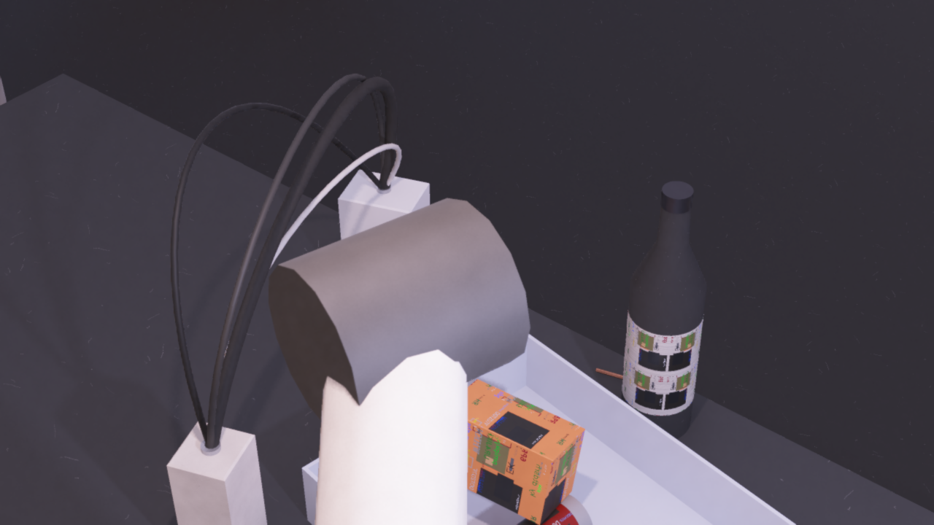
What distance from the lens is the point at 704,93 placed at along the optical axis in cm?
347.5

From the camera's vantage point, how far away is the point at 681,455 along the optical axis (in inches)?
57.21

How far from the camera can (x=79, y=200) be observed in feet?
6.27

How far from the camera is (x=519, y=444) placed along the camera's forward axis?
136.0 centimetres

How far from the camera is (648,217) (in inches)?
121.69

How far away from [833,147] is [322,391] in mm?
2715

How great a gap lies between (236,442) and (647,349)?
419mm

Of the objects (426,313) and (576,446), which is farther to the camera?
(576,446)

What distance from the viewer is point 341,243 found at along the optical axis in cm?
74.6

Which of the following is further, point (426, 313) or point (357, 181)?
point (357, 181)

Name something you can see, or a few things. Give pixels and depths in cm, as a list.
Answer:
- bottle [665, 320]: 145.1 cm

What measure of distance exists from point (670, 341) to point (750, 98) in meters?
2.09

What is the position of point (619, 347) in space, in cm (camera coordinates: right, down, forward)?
(28.8, 16.0, 276.9)

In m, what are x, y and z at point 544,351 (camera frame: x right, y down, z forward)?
(0.083, 0.094, 1.564)

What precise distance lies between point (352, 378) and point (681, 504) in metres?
0.85

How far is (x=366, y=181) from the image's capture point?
1692mm

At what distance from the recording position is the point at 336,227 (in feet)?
6.10

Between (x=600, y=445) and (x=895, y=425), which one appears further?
(x=895, y=425)
